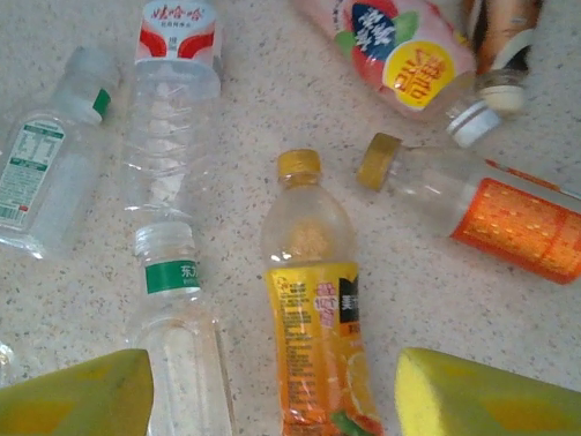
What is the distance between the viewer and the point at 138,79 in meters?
0.311

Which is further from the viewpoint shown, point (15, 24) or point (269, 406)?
point (15, 24)

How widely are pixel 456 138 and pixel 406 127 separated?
51 millimetres

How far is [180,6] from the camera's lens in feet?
1.024

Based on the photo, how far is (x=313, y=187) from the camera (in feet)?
1.006

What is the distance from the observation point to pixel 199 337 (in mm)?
292

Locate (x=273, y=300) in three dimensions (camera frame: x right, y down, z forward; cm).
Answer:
(-1.1, 5.2, 29.0)

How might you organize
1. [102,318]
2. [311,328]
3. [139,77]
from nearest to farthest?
[311,328]
[139,77]
[102,318]

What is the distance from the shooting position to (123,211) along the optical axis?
1.153ft

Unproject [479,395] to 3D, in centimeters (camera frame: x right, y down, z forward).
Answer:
(2.9, 2.8, 7.2)

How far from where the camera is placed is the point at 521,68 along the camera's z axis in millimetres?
324

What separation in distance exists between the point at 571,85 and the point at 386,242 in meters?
0.191

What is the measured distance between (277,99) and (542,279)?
237 millimetres

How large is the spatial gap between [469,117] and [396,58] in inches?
2.44

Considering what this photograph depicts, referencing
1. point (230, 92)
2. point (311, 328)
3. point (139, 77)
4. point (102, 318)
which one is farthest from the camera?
point (230, 92)

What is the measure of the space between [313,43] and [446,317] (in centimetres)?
23.8

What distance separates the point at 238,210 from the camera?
0.349 m

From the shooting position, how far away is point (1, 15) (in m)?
0.389

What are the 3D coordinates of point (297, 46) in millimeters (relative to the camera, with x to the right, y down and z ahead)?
(6, -142, 371)

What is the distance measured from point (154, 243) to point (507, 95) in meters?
0.268

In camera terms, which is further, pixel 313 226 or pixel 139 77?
pixel 139 77

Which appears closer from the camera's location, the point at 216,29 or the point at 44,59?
the point at 216,29

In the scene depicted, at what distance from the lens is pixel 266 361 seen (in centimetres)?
32.8
